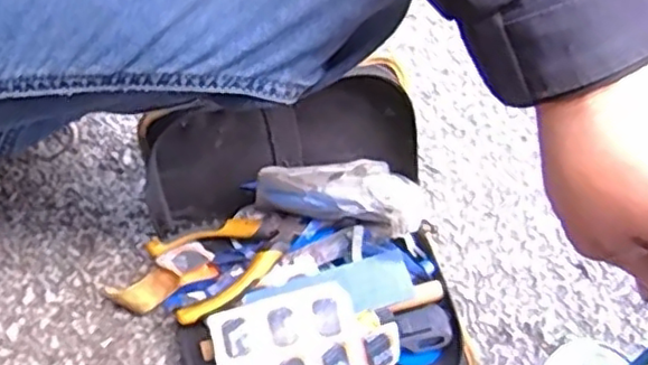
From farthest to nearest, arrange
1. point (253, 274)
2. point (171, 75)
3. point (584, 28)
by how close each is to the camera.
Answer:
point (253, 274) → point (171, 75) → point (584, 28)

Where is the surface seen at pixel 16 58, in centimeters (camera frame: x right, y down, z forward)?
(-14.2, -5.7, 32.1)

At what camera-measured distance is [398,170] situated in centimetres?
53.4

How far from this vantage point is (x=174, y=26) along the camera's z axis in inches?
11.91

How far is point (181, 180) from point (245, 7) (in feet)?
0.789

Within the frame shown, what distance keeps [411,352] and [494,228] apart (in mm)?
136

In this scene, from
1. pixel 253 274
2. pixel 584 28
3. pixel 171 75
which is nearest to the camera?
pixel 584 28

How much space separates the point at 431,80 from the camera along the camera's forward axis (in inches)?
24.62

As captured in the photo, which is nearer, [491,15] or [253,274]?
[491,15]

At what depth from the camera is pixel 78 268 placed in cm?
53.6

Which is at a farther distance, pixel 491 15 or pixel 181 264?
pixel 181 264

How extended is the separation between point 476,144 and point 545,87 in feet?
1.054

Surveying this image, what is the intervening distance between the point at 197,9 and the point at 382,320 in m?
0.275

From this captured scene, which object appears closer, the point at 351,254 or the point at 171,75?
the point at 171,75

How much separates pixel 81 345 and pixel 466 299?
0.294 metres

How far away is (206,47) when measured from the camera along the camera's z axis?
0.309 m

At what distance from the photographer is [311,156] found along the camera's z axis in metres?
0.531

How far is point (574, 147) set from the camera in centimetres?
28.6

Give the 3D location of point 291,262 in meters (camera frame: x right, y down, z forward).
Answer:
(-0.024, 0.059, 0.515)

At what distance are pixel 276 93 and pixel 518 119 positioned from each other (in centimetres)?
33.0

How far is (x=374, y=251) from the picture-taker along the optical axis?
1.718 feet

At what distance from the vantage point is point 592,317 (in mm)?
540

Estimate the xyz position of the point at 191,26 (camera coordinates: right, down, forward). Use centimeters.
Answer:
(-5.7, -6.7, 30.2)
